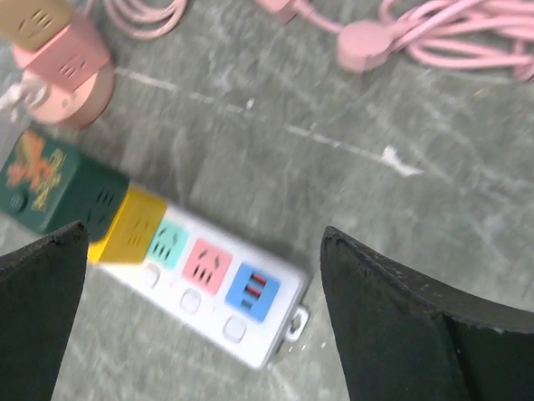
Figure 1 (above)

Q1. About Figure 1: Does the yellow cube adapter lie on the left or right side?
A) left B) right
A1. A

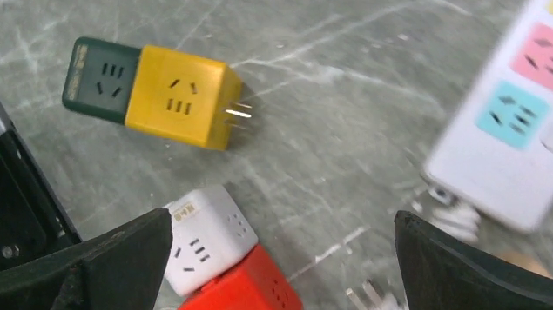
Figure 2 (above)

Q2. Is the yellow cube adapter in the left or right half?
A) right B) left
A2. B

